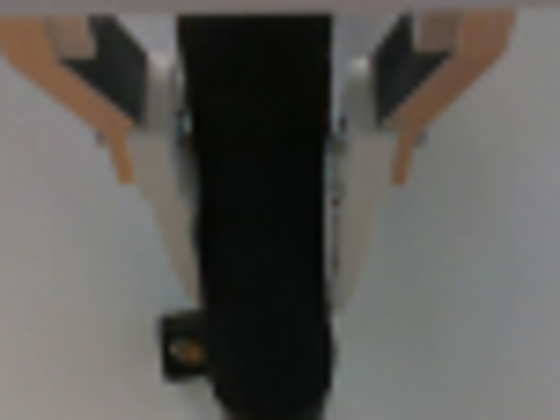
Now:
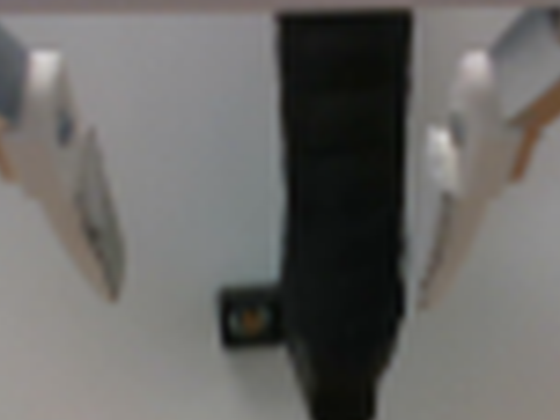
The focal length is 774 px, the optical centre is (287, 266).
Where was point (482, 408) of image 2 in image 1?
out of view
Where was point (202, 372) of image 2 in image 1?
out of view
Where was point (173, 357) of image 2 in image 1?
out of view
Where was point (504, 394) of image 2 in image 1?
out of view
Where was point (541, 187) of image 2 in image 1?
out of view
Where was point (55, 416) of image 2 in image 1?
out of view
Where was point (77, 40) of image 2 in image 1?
out of view
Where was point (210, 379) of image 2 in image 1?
out of view
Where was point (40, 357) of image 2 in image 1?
out of view
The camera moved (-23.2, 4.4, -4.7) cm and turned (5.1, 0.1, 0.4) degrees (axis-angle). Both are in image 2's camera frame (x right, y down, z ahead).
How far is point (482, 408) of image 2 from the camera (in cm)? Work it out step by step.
In image 1: out of view, so can't triangulate
Estimated depth ~ 28.4 cm
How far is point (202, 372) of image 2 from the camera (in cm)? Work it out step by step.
In image 1: out of view, so can't triangulate
Estimated depth ~ 26.8 cm
